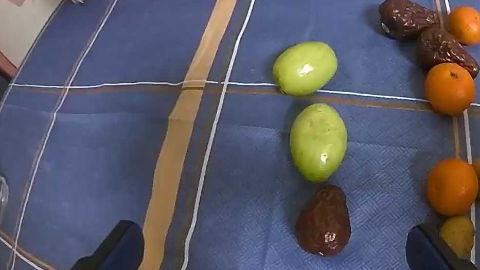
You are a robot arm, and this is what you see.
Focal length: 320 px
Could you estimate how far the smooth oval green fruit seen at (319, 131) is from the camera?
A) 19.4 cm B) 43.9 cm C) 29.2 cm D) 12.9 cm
A

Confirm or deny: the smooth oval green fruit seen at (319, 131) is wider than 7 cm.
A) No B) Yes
A

